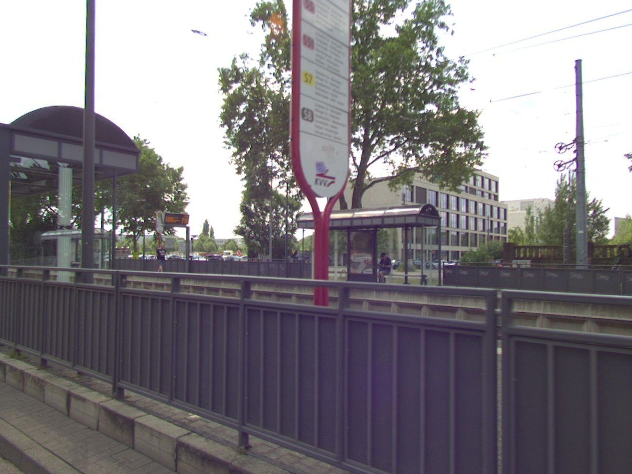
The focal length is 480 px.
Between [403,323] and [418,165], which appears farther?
[418,165]

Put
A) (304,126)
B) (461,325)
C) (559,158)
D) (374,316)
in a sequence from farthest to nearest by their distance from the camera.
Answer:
(559,158) → (374,316) → (461,325) → (304,126)

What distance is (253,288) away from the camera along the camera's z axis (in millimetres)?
18100

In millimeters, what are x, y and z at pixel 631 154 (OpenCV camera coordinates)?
(13848, -3542, 21667)

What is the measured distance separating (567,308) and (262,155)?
21.6 metres

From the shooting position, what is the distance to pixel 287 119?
8.31ft

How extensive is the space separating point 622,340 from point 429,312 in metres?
4.61

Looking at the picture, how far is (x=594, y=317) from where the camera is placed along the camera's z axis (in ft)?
35.9

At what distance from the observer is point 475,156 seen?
33116 mm

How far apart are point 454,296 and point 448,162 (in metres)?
17.9

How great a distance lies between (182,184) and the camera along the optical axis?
51269mm

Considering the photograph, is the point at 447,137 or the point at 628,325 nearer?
the point at 628,325

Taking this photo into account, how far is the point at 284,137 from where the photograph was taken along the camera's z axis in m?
2.52

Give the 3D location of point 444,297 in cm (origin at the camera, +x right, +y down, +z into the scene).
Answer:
(352, 163, 1325)

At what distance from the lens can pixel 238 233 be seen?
172 feet

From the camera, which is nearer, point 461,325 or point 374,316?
point 461,325

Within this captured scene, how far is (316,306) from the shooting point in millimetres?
15884

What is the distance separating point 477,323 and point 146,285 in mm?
16246

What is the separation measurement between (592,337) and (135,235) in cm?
4594

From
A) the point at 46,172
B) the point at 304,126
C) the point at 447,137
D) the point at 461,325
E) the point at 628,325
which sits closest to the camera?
the point at 304,126

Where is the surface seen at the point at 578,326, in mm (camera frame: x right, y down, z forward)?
(6001, 1990, 11211)

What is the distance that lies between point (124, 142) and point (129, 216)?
153 ft

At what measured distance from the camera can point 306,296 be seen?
16.3 m
